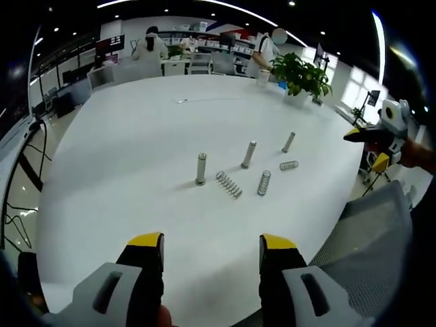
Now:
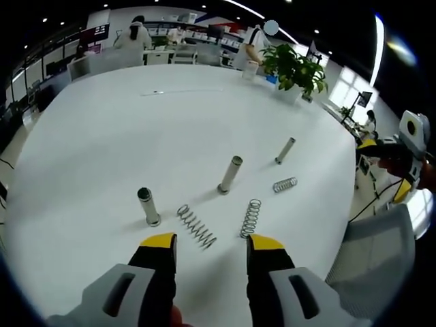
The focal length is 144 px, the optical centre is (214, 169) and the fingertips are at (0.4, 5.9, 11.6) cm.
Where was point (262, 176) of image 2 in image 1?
[271, 159]
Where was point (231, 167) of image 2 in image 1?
[250, 148]
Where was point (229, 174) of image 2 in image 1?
[248, 153]
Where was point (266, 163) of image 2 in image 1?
[274, 151]
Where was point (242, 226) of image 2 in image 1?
[258, 188]
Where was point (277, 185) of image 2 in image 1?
[283, 165]
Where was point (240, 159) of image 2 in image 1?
[255, 143]
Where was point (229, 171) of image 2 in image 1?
[248, 151]
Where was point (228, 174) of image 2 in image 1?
[248, 153]
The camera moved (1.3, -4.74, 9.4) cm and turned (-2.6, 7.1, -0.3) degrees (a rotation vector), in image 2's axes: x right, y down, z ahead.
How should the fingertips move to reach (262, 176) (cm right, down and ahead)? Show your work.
Match in image 1: (271, 159)
Lens distortion: small
With the camera's turn undone = (271, 159) rotated by (2.6, -7.1, 0.3) degrees = (251, 153)
Shift in y = 153 - 176 = -23 px
Pixels from centre = 153 - 169 = -16 px
Depth = (focal length * move down - pixels from centre * move ahead) / shift = (144 * (-4.74) - (-16) * 9.4) / (-23) = (-682.56 - (-150.4)) / (-23) = -532.16 / (-23) = 23.1 cm
Right of the camera: about 8.1 cm
Down from the camera: about 1.0 cm
From the fingertips = (right, down, depth) - fingertips = (8.1, 1.0, 23.1) - (0.4, 5.9, 11.6) = (7.7, -4.9, 11.5) cm
Between the fingers? no
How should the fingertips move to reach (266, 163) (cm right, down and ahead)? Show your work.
Match in image 1: (274, 151)
Lens distortion: small
With the camera's turn undone = (274, 151) rotated by (2.6, -7.1, 0.3) degrees = (254, 145)
Shift in y = 145 - 163 = -18 px
Pixels from centre = 145 - 169 = -24 px
Depth = (focal length * move down - pixels from centre * move ahead) / shift = (144 * (-4.74) - (-24) * 9.4) / (-18) = (-682.56 - (-225.6)) / (-18) = -456.96 / (-18) = 25.4 cm
Right of the camera: about 9.5 cm
Down from the camera: about -1.3 cm
From the fingertips = (right, down, depth) - fingertips = (9.5, -1.3, 25.4) - (0.4, 5.9, 11.6) = (9.1, -7.2, 13.8) cm
Between the fingers? no
